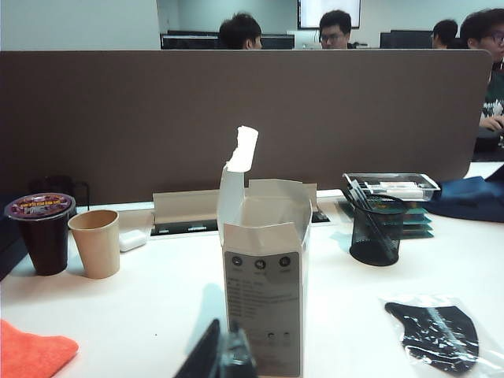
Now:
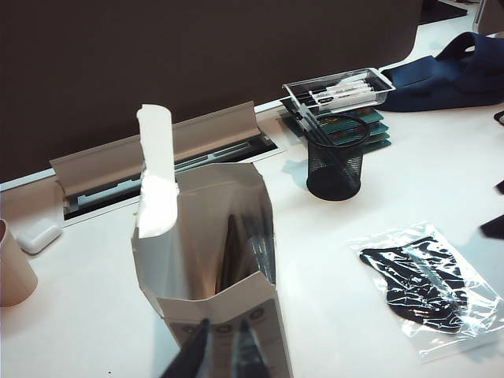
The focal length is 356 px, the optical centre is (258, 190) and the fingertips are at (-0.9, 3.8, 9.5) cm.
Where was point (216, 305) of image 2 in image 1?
[260, 237]
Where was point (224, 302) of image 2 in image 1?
[265, 236]
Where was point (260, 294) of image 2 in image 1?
[290, 242]
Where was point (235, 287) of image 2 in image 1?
[275, 227]
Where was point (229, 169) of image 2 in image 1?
[286, 186]
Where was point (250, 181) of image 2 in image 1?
[300, 199]
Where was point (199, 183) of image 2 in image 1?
[263, 193]
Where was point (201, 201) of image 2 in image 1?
[261, 207]
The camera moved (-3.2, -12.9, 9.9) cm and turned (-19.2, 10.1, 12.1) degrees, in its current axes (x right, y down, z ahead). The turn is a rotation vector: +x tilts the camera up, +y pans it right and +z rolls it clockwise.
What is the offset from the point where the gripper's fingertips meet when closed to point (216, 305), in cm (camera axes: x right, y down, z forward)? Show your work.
Same point in image 1: (260, 237)
Lens distortion: small
Corrected for the turn = (260, 237) rotated by (19.2, -10.1, -12.1) degrees = (193, 122)
Shift in y = 122 − 305 = -183 px
Pixels from centre = 122 − 190 = -68 px
Depth = (focal length × move down − pixels from centre × move ahead) / shift = (356 × (-12.9) − (-68) × 9.9) / (-183) = (-4592.4 − (-673.2)) / (-183) = -3919.2 / (-183) = 21.4 cm
Right of the camera = (x − centre x) × depth / focal length = (216 − 258) × 21.4 / 356 = -2.5 cm
Down from the camera = (y − centre y) × depth / focal length = (305 − 190) × 21.4 / 356 = 6.9 cm
Offset = (right, down, depth) − fingertips = (-2.5, 6.9, 21.4) − (-0.9, 3.8, 9.5) = (-1.6, 3.1, 11.9) cm
Is that point where the fingertips would close? no
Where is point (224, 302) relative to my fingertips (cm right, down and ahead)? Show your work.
Same point in image 1: (265, 236)
Lens distortion: small
Corrected for the turn = (265, 236) rotated by (19.2, -10.1, -12.1) degrees = (198, 120)
Shift in y = 120 − 302 = -182 px
Pixels from centre = 120 − 190 = -70 px
Depth = (focal length × move down − pixels from centre × move ahead) / shift = (356 × (-12.9) − (-70) × 9.9) / (-182) = (-4592.4 − (-693)) / (-182) = -3899.4 / (-182) = 21.4 cm
Right of the camera = (x − centre x) × depth / focal length = (224 − 258) × 21.4 / 356 = -2.0 cm
Down from the camera = (y − centre y) × depth / focal length = (302 − 190) × 21.4 / 356 = 6.7 cm
Offset = (right, down, depth) − fingertips = (-2.0, 6.7, 21.4) − (-0.9, 3.8, 9.5) = (-1.1, 2.9, 11.9) cm
Is that point where the fingertips would close? no
